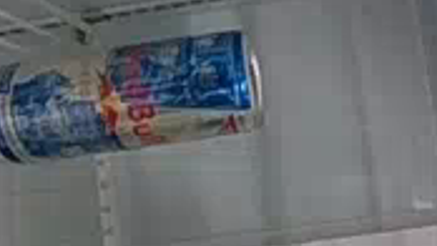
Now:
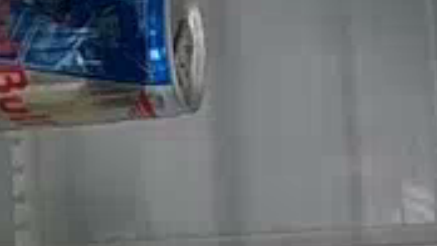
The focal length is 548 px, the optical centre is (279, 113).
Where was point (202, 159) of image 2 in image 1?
[247, 169]
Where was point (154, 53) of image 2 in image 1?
[240, 89]
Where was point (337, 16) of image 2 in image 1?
[348, 48]
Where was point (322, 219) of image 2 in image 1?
[347, 211]
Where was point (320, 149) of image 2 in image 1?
[341, 155]
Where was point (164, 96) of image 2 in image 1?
[245, 117]
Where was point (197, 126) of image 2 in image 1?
[248, 141]
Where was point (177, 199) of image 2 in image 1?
[229, 203]
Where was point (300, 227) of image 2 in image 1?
[330, 218]
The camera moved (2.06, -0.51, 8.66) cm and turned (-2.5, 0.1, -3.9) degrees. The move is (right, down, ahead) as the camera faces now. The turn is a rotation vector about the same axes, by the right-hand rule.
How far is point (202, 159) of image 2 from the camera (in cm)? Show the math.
In image 1: (247, 169)
Lens distortion: small
With the camera's turn undone = (247, 169) rotated by (2.5, -0.1, 3.9) degrees = (243, 143)
Disparity in x = 243 - 202 = 41 px
Pixels from centre = 243 - 279 = -36 px
Depth = (focal length * move right - pixels from centre * move ahead) / disparity = (548 * 2.06 - (-36) * 8.66) / 41 = (1128.88 - (-311.76)) / 41 = 1440.64 / 41 = 35.1 cm
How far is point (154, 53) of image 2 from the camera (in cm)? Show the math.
In image 1: (240, 89)
Lens distortion: small
With the camera's turn undone = (240, 89) rotated by (2.5, -0.1, 3.9) degrees = (241, 62)
Disparity in x = 241 - 154 = 87 px
Pixels from centre = 241 - 279 = -38 px
Depth = (focal length * move right - pixels from centre * move ahead) / disparity = (548 * 2.06 - (-38) * 8.66) / 87 = (1128.88 - (-329.08)) / 87 = 1457.96 / 87 = 16.8 cm
